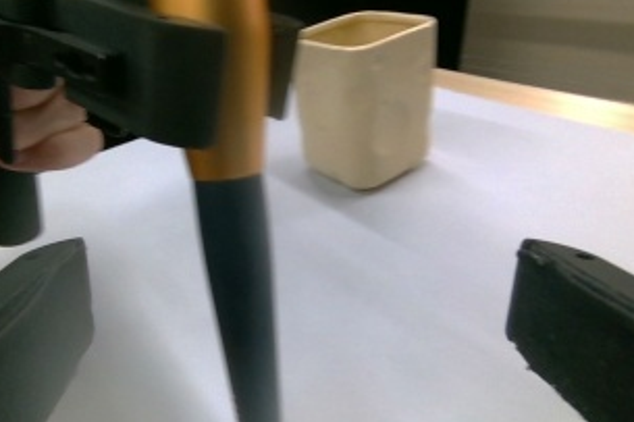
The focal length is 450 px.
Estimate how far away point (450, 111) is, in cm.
42.8
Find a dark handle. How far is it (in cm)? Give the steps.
Position in the image: (235, 279)
Opposite edges: (219, 330), (273, 325)
Size in the image = √((273 − 219)² + (330 − 325)²) = 54 px
True size ≈ 1.1 cm
Distance from the camera = focal length × true size ÷ size in the image = 450 × 1.1 ÷ 54 = 9.2 cm
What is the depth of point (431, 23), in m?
0.293
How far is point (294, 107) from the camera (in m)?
0.505
